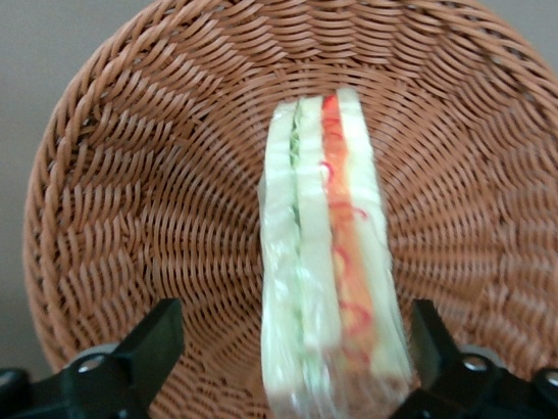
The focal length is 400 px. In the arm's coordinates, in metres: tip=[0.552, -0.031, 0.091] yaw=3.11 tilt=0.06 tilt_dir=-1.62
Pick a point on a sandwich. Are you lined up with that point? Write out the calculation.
Sandwich: at (326, 261)
Going straight down, the gripper lands at: (299, 305)
Offset right in the image ~ 0.011 m
Offset up in the image ~ 0.025 m
Image right, in the arm's axes = (cos(yaw), sin(yaw)) = (cos(3.11), sin(3.11)) = (-1.000, 0.032)
Image up, in the arm's axes = (-sin(yaw), cos(yaw)) = (-0.032, -1.000)
Move = offset right * image right + offset up * image up = 0.011 * (-1.000, 0.032) + 0.025 * (-0.032, -1.000) = (-0.012, -0.025) m
New position = tip + move = (0.552, -0.031) + (-0.012, -0.025) = (0.540, -0.056) m
Distance to move = sqrt((-0.012)**2 + (-0.025)**2) = 0.028 m
Lined up (within 0.02 m)? 0.028 >= 0.02, so no
